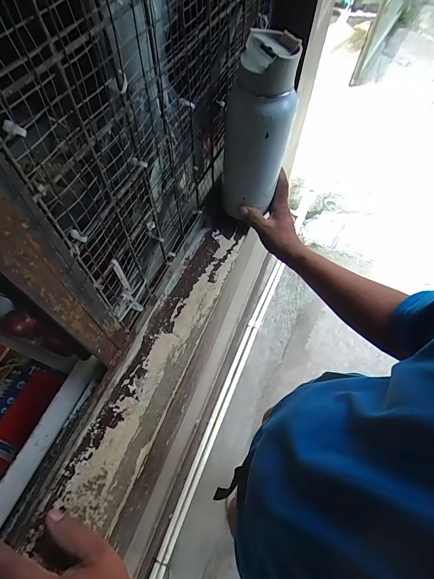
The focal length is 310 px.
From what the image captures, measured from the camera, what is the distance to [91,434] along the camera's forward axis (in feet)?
1.195

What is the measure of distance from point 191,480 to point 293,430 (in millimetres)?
909

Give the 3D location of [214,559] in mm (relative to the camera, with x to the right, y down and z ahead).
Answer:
(-9, 990, 1134)

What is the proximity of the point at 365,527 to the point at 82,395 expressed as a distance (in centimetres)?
32.0

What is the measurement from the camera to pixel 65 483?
1.116ft

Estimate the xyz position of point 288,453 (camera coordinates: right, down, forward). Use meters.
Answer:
(0.085, 0.196, 0.371)

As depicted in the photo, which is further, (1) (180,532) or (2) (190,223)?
(1) (180,532)

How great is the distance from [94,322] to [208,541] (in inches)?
48.65

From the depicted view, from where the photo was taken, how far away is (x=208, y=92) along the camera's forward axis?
1.237 ft

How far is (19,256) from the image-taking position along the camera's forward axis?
200 mm

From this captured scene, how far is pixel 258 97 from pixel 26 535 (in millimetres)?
539

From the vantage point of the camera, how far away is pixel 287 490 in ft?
1.119

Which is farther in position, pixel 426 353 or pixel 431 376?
pixel 426 353

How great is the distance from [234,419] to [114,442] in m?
1.013

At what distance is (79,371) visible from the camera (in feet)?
1.319

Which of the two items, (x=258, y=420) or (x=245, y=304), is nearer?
(x=245, y=304)

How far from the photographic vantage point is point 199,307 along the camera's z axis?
0.451 meters

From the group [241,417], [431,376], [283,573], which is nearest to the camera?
[431,376]

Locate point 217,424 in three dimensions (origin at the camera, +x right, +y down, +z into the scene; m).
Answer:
(0.003, 0.526, 1.209)

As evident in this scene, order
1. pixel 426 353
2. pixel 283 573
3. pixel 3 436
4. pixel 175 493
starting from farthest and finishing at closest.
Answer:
pixel 175 493
pixel 3 436
pixel 283 573
pixel 426 353

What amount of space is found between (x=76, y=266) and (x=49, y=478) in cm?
24.1

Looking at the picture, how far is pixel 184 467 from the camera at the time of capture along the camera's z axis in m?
1.119

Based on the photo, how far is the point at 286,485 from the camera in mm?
346
